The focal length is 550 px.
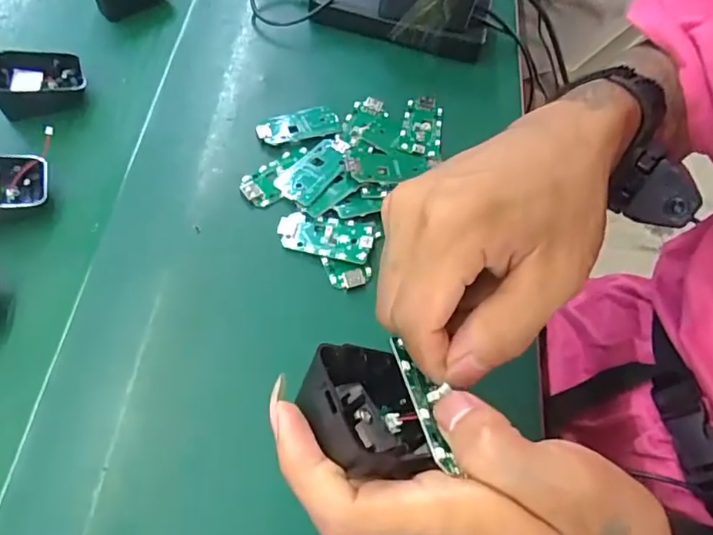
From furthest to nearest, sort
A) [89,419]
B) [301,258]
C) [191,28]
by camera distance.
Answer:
1. [191,28]
2. [301,258]
3. [89,419]

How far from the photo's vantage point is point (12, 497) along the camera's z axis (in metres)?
0.28

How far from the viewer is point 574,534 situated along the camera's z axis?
18.1 centimetres

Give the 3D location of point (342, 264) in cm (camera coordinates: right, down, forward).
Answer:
(-1.0, -0.3, 36.8)

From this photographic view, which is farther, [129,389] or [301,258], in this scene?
[301,258]

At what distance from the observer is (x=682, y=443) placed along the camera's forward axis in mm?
394

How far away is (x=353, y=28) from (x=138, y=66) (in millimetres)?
188

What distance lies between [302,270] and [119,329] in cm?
12.1

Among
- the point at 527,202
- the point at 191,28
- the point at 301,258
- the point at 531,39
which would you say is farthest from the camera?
the point at 531,39

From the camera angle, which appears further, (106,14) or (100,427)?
(106,14)

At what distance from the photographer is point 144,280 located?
1.132ft

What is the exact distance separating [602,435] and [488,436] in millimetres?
287

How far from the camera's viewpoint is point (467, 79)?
0.47 metres

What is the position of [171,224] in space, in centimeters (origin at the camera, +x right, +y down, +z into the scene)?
(-12.6, -2.9, 36.3)

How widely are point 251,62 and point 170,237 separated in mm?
178

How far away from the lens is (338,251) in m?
0.37

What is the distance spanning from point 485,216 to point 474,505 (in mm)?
95

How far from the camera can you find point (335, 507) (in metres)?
0.17

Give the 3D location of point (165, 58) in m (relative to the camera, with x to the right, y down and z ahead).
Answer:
(-0.161, -0.176, 0.444)

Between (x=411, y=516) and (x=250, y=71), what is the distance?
0.37m

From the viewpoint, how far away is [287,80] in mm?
443

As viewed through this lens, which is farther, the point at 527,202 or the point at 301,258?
the point at 301,258

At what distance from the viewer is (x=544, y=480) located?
18.0 cm
